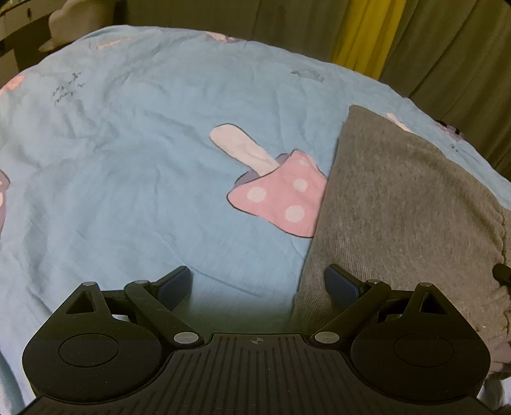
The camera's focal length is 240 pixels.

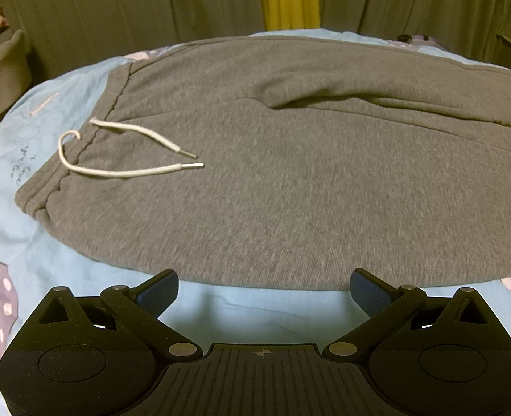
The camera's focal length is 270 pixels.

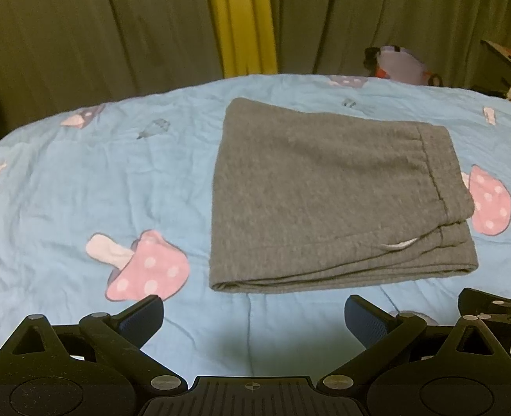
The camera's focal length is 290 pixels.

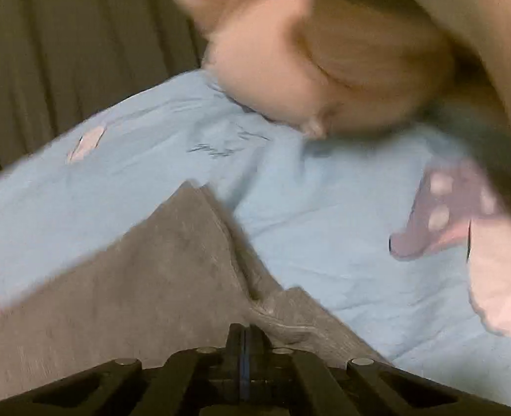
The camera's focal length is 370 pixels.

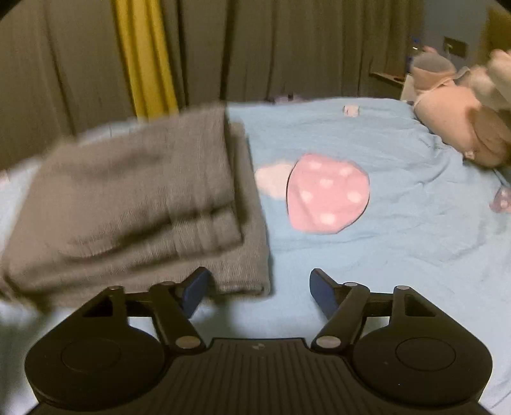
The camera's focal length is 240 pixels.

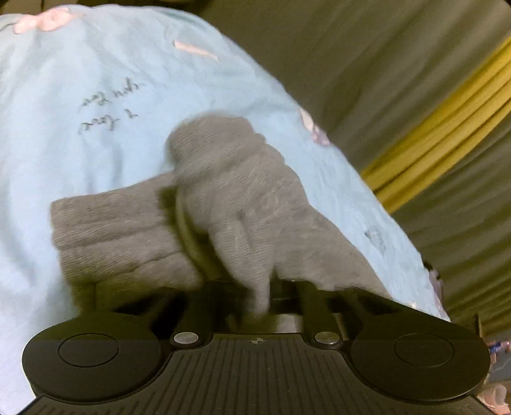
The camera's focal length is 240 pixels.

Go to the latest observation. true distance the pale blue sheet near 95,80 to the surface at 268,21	116.7 centimetres.
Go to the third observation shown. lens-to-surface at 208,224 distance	36.8 centimetres.
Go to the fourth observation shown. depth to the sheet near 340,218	22.1 centimetres.
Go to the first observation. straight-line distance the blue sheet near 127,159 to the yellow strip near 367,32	110.7 centimetres.
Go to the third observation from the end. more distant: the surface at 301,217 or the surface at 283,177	The surface at 283,177.
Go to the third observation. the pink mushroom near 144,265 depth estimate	33.7 centimetres.
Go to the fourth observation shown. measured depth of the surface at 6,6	77.0 centimetres.
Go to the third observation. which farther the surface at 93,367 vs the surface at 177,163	The surface at 177,163.
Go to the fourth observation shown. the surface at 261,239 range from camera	20.7 centimetres.
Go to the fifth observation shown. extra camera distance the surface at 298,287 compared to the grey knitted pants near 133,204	2.5 centimetres.
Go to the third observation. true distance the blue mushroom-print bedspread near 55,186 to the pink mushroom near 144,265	27.9 centimetres.
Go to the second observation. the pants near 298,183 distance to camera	24.1 centimetres.
